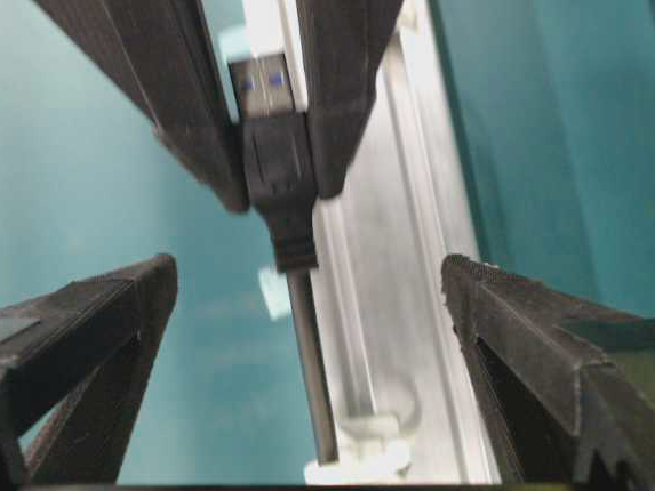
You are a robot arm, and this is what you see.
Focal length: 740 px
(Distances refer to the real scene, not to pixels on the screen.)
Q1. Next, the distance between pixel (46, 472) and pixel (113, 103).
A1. approx 18.3 cm

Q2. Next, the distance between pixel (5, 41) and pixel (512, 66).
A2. approx 18.3 cm

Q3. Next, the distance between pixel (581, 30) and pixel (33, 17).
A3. approx 19.8 cm

